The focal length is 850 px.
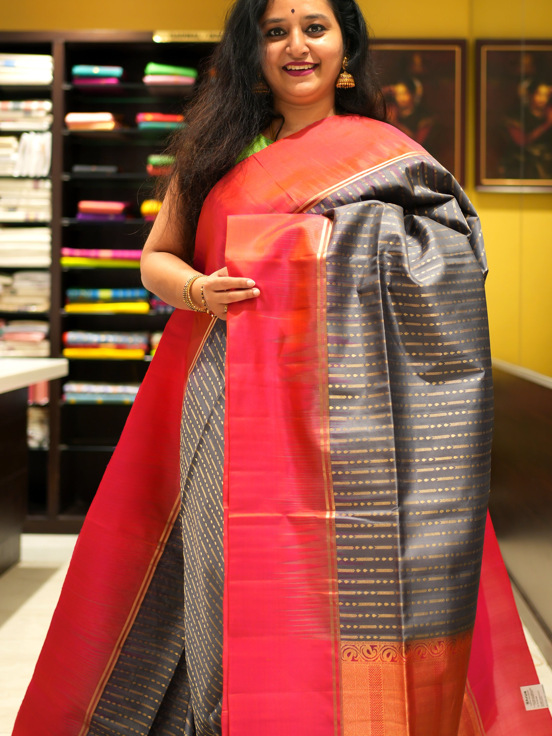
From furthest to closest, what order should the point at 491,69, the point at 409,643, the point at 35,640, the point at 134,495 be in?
the point at 491,69 > the point at 35,640 > the point at 134,495 > the point at 409,643

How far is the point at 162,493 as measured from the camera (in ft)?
5.43

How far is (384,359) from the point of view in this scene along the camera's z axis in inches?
52.0

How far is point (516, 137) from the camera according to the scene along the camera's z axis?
365cm

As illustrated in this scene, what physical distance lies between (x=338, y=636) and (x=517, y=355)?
2.44 m

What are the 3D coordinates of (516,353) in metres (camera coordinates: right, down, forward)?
(0.99, -0.06, 3.51)

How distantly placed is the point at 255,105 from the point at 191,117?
5.4 inches

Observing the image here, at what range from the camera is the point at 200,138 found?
155 cm

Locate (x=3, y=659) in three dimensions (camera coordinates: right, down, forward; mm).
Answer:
(-836, 894, 2574)

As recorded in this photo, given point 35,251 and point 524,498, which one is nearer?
point 524,498

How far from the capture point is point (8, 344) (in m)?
4.29

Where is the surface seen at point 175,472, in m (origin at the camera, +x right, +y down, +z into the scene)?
(-0.20, 0.20, 1.64)

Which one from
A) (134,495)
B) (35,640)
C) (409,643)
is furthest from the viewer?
(35,640)

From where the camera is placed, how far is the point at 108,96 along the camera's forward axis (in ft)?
14.5

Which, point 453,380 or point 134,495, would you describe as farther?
point 134,495

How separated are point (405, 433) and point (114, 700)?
0.82 metres

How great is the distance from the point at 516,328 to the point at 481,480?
2289 mm

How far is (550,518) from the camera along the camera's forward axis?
2752mm

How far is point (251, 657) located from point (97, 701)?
0.56 meters

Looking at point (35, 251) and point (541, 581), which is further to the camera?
point (35, 251)

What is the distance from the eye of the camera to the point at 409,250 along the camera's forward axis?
1.39 meters

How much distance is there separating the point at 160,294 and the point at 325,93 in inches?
18.5

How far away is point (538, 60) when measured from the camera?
10.3 ft
